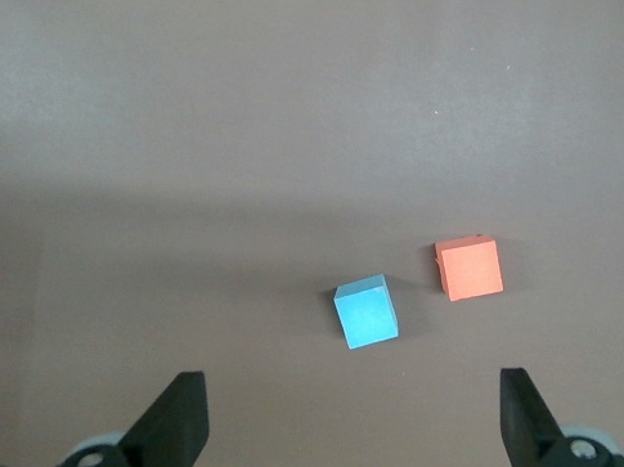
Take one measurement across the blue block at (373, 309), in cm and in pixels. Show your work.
Real size ≈ 6.0 cm
Endpoints: (340, 319), (391, 304)
Size in pixels = √((391 - 340)² + (319 - 304)²) = 53 px
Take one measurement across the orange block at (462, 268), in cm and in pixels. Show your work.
Real size ≈ 6.6 cm
Endpoints: (440, 272), (498, 262)
Size in pixels = √((498 - 440)² + (272 - 262)²) = 59 px
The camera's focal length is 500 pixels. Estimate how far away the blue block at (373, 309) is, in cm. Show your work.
Depth = focal length · real size / size in pixels = 500 · 6.0 / 53 = 56.6 cm
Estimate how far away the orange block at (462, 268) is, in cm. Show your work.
Depth = focal length · real size / size in pixels = 500 · 6.6 / 59 = 55.9 cm
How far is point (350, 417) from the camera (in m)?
0.629
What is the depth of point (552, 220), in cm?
61.5
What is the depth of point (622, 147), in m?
0.609
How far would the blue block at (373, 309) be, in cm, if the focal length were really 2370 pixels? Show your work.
Depth = focal length · real size / size in pixels = 2370 · 6.0 / 53 = 268.3 cm
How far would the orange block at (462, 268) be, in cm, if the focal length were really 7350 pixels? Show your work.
Depth = focal length · real size / size in pixels = 7350 · 6.6 / 59 = 822.2 cm
